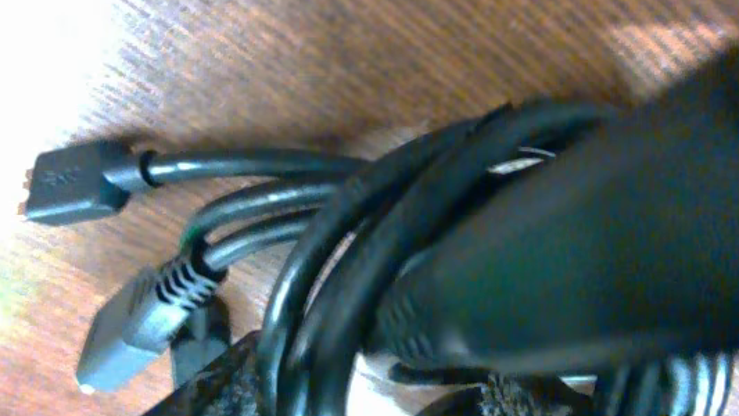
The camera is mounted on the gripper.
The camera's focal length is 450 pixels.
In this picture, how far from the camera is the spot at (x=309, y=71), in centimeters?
8.7 centimeters from the camera.
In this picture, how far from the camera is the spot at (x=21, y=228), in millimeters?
The depth is 116 millimeters.
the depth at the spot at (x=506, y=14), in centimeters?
I'd say 7.8 centimeters.
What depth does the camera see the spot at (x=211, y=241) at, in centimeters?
It's 10.3 centimeters away.
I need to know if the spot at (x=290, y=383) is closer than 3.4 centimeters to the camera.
No
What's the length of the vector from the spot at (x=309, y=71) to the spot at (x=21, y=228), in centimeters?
Just about 8.7 centimeters.
